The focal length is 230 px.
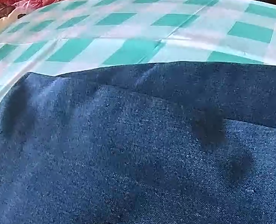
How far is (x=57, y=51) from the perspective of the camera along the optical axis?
0.34 metres

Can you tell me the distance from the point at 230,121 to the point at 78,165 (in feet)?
0.35

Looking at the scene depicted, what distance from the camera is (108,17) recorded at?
1.346 ft

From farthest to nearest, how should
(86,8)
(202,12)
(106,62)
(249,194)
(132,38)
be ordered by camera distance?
(86,8) → (202,12) → (132,38) → (106,62) → (249,194)

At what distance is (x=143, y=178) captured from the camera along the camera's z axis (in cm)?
13.6

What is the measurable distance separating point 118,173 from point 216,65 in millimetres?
125

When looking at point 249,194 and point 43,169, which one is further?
point 43,169

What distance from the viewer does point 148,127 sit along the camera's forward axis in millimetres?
161

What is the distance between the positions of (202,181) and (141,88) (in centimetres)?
9.9

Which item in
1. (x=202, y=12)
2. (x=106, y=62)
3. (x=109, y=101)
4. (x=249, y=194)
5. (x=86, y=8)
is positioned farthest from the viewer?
(x=86, y=8)

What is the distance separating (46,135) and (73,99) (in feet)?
0.13

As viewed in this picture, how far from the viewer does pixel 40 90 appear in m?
0.23

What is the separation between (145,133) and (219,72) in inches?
3.37

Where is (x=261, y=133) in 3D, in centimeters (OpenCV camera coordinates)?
(7.8, 1.2, 13.3)

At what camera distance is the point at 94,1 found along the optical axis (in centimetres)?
54.1

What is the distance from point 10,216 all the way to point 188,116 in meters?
0.15

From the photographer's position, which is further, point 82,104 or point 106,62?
point 106,62

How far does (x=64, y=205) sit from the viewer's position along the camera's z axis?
13.8 cm

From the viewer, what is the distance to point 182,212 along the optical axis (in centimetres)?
11.4

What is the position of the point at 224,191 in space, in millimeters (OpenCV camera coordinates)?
(47, 44, 116)

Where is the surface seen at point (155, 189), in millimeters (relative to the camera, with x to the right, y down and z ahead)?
(9, 44, 128)

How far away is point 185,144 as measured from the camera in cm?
14.2

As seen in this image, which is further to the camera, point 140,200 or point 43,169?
point 43,169
